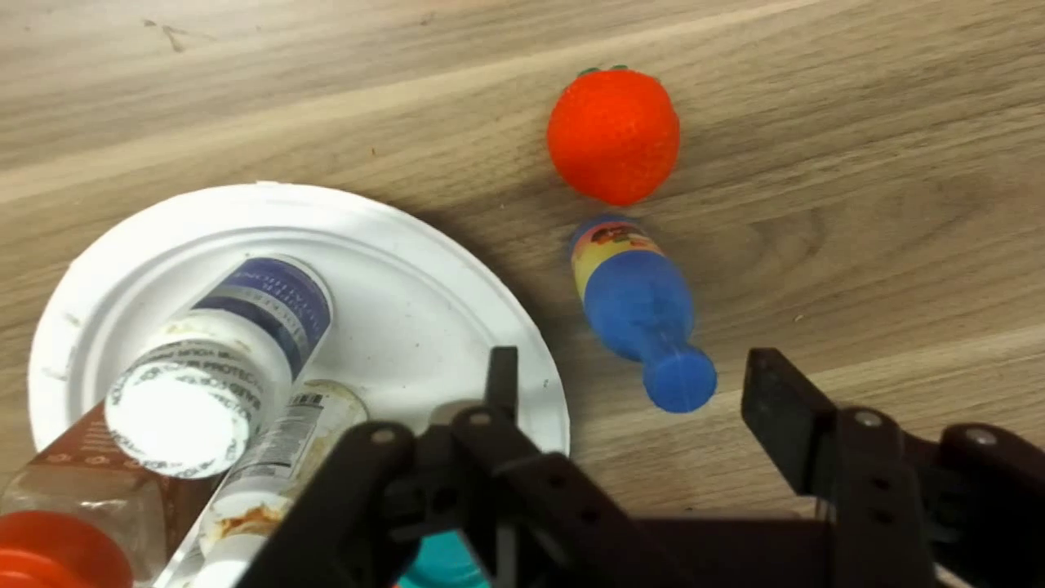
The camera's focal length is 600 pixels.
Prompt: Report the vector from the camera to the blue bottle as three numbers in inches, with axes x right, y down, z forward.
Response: (1.3, 0.1, 6.6)

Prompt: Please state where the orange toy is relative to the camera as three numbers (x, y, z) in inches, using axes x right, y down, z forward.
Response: (1.1, -2.0, 7.4)

